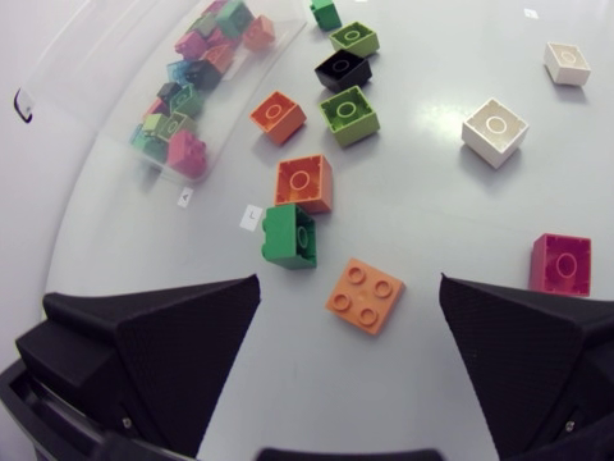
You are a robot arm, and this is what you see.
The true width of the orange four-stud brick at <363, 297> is 3.2 centimeters.
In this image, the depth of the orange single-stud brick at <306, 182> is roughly 18.7 centimeters.
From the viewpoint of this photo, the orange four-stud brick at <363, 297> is 14.5 centimeters away.
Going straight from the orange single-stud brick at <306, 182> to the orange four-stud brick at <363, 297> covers 8.4 centimeters.
